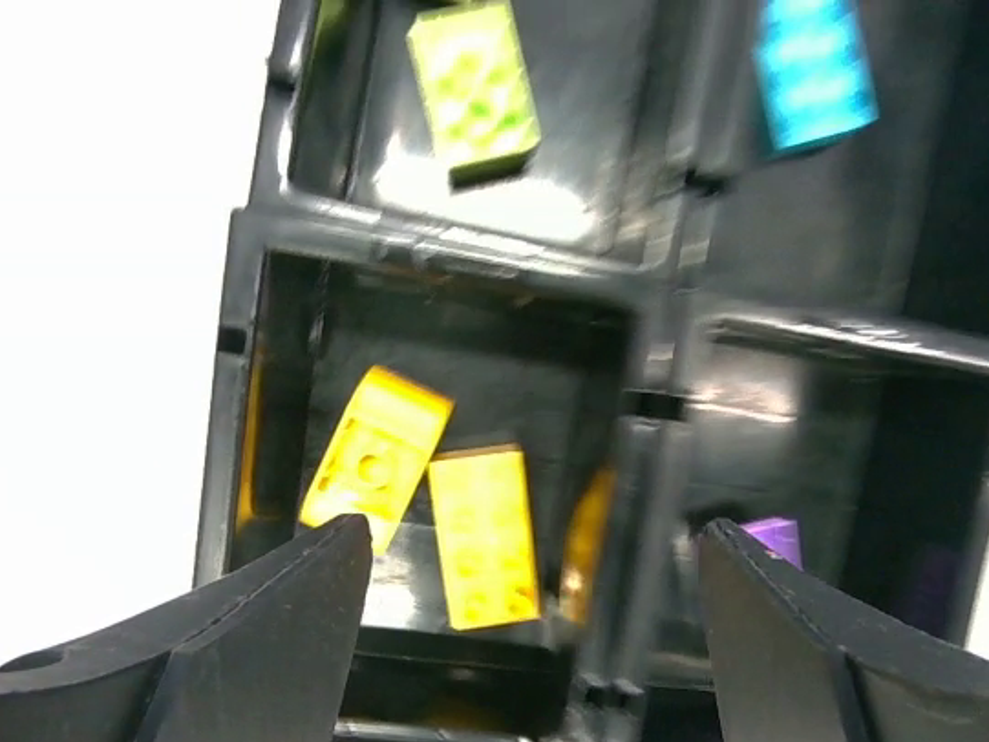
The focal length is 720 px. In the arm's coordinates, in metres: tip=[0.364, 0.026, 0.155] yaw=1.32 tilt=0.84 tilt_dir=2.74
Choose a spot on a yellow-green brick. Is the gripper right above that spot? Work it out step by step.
Yellow-green brick: pixel (467, 53)
Spot straight below the gripper: (490, 482)
Error right in the image ≈ -0.008 m
Error up in the image ≈ 0.145 m
Image right, in the arm's axes = (cos(yaw), sin(yaw)) = (cos(1.32), sin(1.32)) = (0.248, 0.969)
Image up, in the arm's axes = (-sin(yaw), cos(yaw)) = (-0.969, 0.248)
Move = error right × image right + error up × image up = -0.008 × (0.248, 0.969) + 0.145 × (-0.969, 0.248) = (-0.142, 0.028) m
Goal = tip + move = (0.364, 0.026) + (-0.142, 0.028) = (0.222, 0.054) m
Length of the move = √((-0.142)² + 0.028²) = 0.145 m
Lined up (within 0.02 m)? 0.145 ≥ 0.02, so no
